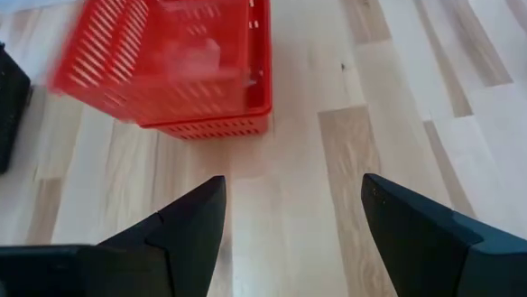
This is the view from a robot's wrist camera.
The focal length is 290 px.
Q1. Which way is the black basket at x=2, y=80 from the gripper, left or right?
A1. left

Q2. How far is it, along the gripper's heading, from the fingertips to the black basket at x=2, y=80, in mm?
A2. 224

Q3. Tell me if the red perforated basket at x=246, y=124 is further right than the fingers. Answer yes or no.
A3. No

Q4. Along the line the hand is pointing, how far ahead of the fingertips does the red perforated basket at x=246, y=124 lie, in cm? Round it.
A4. 14

